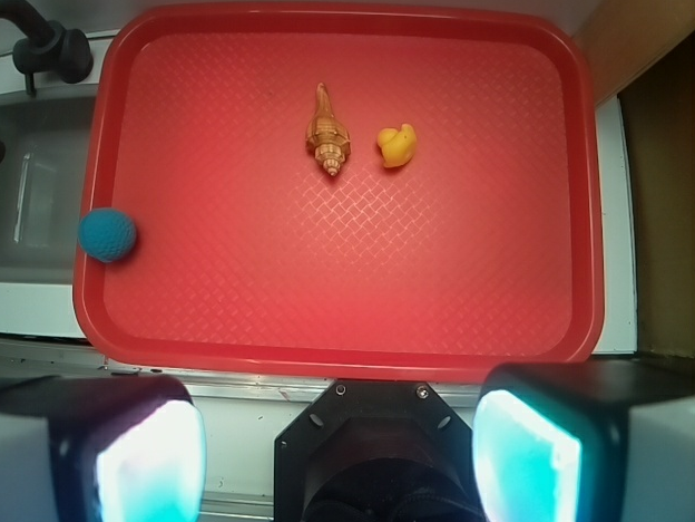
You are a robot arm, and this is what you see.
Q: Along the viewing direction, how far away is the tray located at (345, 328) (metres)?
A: 0.308 metres
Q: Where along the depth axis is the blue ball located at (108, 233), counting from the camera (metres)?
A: 0.284 metres
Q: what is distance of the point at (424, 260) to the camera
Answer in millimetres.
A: 318 millimetres
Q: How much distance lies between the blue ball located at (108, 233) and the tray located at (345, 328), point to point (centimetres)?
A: 21.0 centimetres
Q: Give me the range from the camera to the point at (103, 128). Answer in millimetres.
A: 305 millimetres
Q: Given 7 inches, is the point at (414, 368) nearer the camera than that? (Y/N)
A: N
